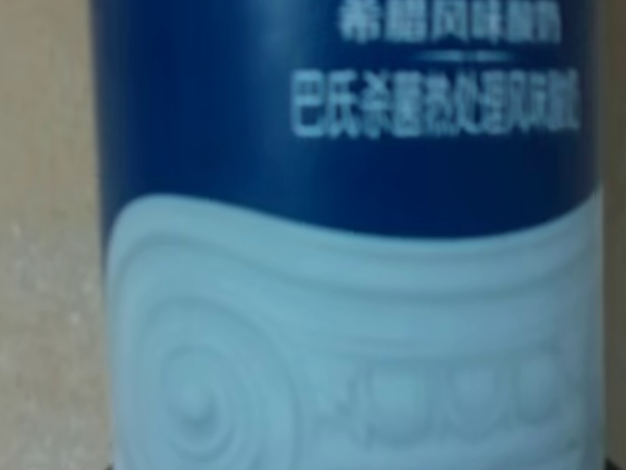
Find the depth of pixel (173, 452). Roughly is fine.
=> about 0.09 m
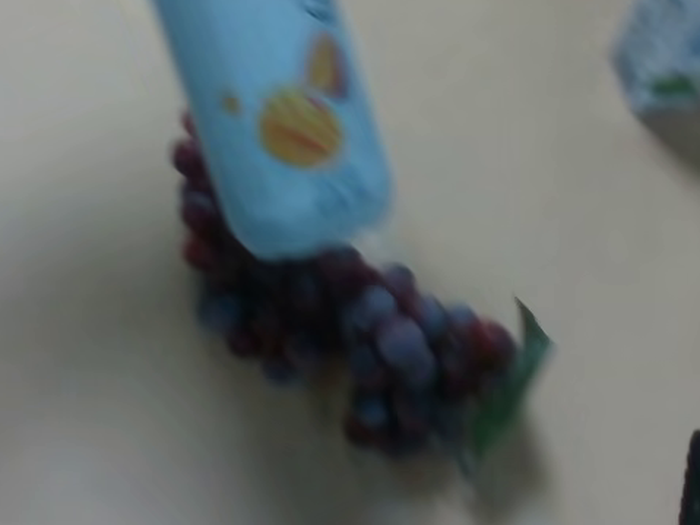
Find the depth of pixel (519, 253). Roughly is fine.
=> about 0.46 m
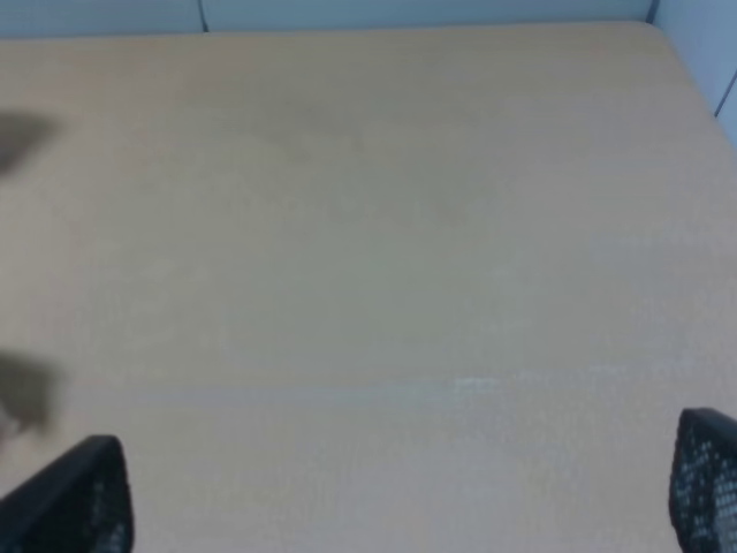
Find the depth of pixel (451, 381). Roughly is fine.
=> about 0.42 m
